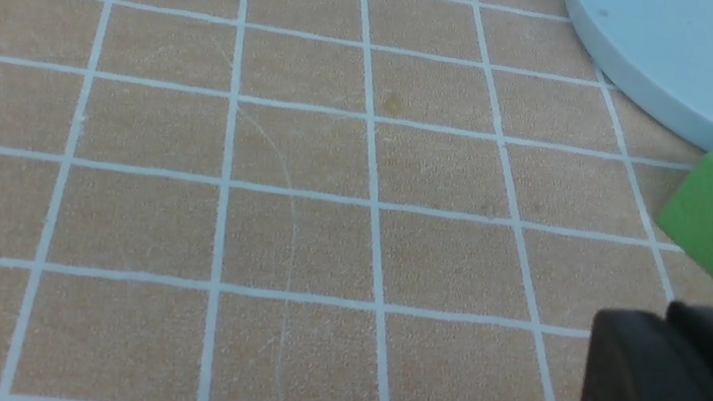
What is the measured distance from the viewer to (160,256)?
25.9cm

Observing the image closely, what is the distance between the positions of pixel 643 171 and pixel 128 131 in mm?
182

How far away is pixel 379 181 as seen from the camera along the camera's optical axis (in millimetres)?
299

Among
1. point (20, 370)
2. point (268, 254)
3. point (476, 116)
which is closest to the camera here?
point (20, 370)

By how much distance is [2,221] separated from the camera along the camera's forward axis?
253 mm

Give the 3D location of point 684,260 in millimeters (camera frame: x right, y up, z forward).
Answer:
(108, -19, 311)

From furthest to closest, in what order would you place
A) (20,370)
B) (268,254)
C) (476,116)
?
(476,116) → (268,254) → (20,370)

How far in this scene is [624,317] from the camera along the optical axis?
0.112 m

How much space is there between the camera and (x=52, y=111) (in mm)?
284

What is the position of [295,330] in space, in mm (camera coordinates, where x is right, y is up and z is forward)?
(-17, -36, 255)

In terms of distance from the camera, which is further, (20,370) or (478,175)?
(478,175)

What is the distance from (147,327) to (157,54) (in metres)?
0.109

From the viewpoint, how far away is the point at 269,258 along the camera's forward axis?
268mm

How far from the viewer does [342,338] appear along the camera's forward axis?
0.844 ft

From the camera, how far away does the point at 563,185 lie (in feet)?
1.052

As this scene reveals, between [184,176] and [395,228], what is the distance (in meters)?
0.068

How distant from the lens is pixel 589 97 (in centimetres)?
35.6

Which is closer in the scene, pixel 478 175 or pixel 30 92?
pixel 30 92

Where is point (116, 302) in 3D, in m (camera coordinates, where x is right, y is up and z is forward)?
(-0.065, -0.027, 0.246)

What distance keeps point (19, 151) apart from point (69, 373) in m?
0.076

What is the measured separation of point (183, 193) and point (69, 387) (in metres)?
0.071

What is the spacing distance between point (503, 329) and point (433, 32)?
5.28 inches

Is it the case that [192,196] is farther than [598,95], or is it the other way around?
[598,95]
